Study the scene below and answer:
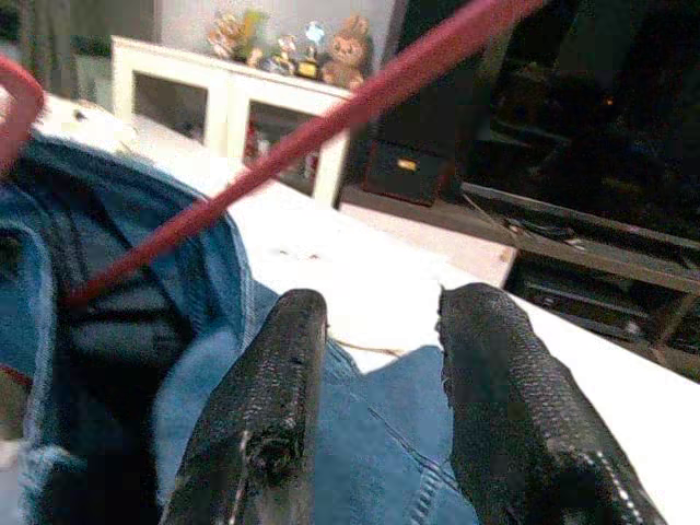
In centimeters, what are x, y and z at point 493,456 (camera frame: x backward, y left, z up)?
(-6.5, -2.1, -3.0)

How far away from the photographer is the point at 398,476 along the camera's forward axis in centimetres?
27.2

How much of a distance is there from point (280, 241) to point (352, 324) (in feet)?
0.68

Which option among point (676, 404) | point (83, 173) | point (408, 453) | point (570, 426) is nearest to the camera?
point (570, 426)

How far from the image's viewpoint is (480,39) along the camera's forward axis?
112mm

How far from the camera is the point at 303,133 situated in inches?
5.12

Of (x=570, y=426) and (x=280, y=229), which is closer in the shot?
(x=570, y=426)

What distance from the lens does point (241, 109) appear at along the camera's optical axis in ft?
4.24

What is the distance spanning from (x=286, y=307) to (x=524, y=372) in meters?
0.05

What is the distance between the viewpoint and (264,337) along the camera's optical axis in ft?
0.25

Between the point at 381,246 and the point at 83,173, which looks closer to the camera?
the point at 83,173

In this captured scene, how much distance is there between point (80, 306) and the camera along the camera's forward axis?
0.19 meters

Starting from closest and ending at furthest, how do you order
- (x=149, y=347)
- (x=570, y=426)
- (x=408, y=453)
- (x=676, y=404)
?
(x=570, y=426) → (x=149, y=347) → (x=408, y=453) → (x=676, y=404)

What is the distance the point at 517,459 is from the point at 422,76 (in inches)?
3.65

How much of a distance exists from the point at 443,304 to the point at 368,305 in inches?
16.22

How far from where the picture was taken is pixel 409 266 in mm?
684

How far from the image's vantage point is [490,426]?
6.7cm

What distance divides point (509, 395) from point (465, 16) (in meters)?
0.09

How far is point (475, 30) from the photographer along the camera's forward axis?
0.11 m

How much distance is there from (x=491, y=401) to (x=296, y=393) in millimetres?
30

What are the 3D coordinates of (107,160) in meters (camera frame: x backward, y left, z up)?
(-0.163, 0.090, 0.035)

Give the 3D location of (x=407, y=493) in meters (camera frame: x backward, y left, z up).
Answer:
(-0.264, -0.034, -0.143)

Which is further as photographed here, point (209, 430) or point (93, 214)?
point (93, 214)
